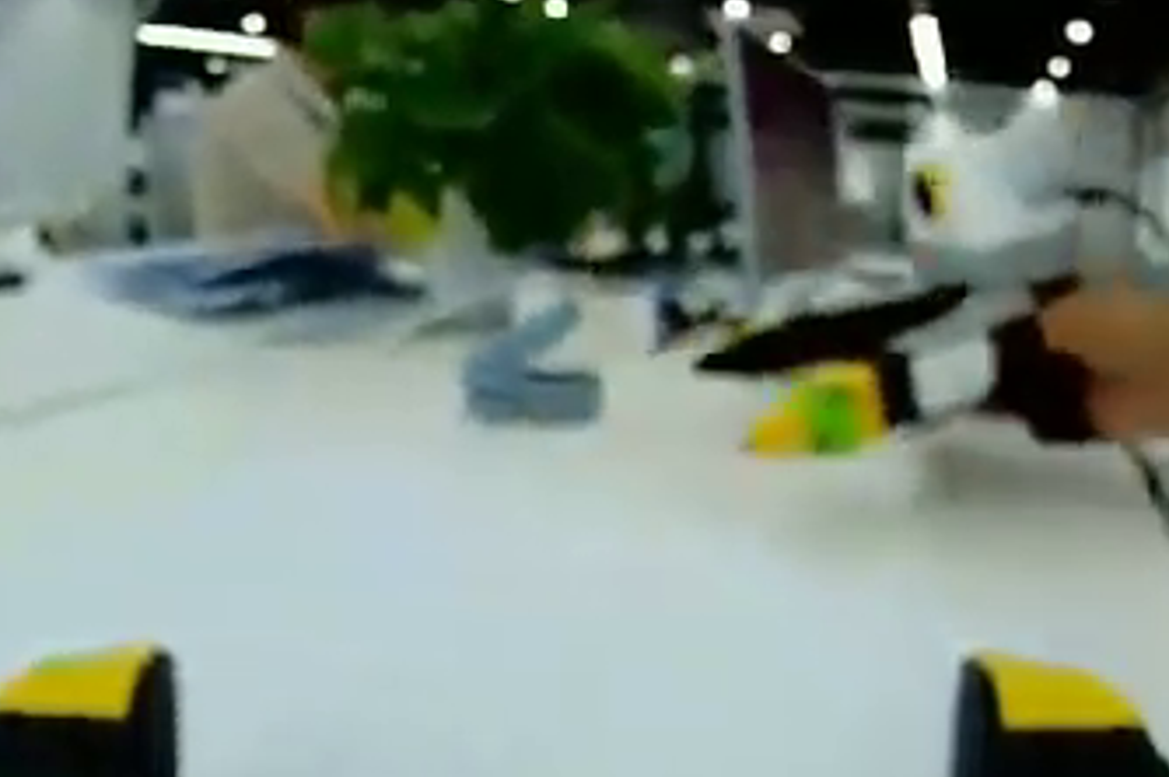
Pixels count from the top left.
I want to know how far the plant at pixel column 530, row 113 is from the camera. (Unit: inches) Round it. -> It's 19 inches away.
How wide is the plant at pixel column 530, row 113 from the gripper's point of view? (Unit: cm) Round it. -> It's about 26 centimetres across.
